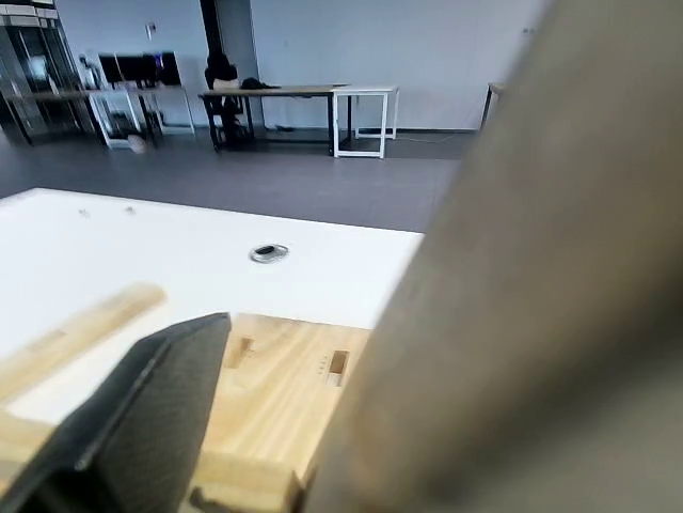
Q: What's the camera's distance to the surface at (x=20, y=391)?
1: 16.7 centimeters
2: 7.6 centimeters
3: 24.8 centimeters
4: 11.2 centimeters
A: 3
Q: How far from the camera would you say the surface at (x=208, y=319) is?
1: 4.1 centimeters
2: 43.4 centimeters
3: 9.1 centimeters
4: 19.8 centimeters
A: 3
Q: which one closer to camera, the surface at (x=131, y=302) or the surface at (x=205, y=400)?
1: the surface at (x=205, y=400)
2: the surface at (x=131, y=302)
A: 1
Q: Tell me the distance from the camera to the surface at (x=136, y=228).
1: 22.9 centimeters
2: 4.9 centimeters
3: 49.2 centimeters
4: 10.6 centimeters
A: 3
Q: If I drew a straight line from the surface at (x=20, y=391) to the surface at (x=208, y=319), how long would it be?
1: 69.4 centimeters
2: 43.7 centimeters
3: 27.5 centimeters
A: 3
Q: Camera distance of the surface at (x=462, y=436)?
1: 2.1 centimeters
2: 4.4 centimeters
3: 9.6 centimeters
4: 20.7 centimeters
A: 3
